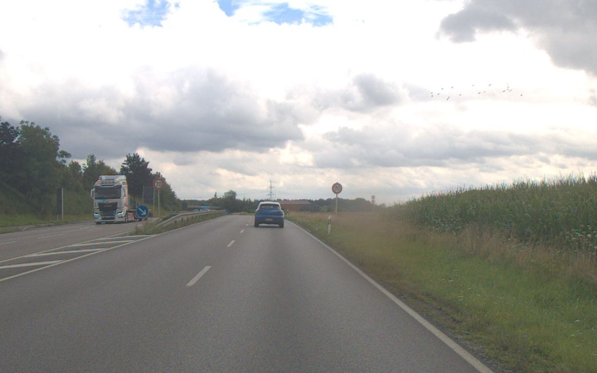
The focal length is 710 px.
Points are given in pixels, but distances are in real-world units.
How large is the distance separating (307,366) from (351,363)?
49cm

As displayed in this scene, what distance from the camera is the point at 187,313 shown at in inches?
393

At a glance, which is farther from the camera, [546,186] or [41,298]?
[546,186]

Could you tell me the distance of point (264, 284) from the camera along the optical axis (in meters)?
13.6

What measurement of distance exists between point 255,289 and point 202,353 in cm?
549

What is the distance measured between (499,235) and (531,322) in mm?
10604

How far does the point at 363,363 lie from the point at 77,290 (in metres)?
6.95

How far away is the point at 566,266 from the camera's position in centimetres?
1424

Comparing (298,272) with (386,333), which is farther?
(298,272)

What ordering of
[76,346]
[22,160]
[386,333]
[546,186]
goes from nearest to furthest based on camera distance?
[76,346]
[386,333]
[546,186]
[22,160]

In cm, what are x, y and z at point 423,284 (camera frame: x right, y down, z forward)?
(245, 183, 1393)

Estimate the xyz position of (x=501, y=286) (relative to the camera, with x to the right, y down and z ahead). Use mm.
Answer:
(3682, 1732, 12899)

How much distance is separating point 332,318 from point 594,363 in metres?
3.67

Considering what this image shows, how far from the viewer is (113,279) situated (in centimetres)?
1433

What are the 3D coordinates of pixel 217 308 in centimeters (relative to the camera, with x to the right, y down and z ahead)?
(-119, 170, 1039)

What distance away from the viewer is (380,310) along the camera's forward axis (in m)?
10.5

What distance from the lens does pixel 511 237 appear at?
18590 mm

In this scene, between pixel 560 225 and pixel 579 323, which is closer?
pixel 579 323

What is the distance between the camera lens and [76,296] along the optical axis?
1167 centimetres

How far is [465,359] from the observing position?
714 centimetres

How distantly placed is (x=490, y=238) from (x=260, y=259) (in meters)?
6.61

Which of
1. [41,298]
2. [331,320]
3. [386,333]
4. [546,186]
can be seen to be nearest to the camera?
[386,333]

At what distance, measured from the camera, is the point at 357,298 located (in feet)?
38.4
